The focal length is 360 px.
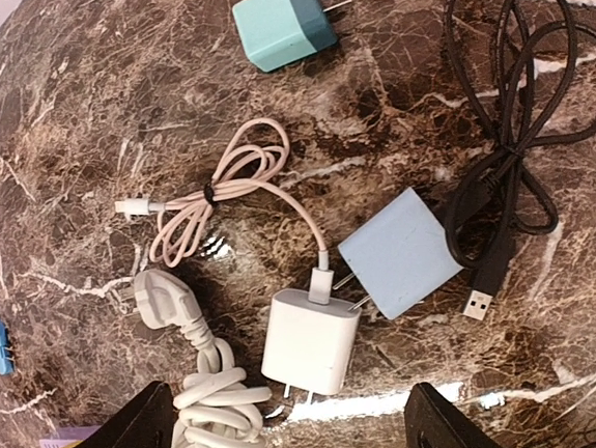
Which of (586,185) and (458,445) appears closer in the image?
(458,445)

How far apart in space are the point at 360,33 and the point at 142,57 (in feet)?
0.50

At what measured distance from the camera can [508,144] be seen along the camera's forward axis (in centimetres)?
14.2

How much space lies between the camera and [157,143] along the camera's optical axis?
215 millimetres

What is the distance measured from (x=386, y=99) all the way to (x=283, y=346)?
0.13 m

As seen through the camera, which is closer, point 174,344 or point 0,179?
point 174,344

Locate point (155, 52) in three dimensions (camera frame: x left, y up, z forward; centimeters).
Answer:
(9.8, 11.9, 21.4)

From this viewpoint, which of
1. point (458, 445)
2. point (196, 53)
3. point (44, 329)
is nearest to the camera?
point (458, 445)

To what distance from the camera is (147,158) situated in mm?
218

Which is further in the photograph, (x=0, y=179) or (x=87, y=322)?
(x=0, y=179)

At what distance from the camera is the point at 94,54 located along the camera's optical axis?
236 mm

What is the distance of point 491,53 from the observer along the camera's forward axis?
0.491ft

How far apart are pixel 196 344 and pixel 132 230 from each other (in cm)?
9.2

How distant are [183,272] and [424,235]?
0.14 meters

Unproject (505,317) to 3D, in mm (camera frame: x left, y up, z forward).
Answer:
(-104, -47, 154)

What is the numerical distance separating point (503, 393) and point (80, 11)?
0.43 metres

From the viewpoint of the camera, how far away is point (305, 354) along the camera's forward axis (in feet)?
0.52

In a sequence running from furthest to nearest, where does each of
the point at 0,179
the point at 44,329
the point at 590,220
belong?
the point at 0,179 > the point at 44,329 > the point at 590,220

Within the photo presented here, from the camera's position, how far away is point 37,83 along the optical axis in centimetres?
26.5

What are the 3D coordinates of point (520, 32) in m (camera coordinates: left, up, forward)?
(-0.111, 0.095, 0.135)

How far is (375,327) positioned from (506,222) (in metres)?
0.08

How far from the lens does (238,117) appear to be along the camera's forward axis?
195mm

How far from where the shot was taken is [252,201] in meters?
0.19
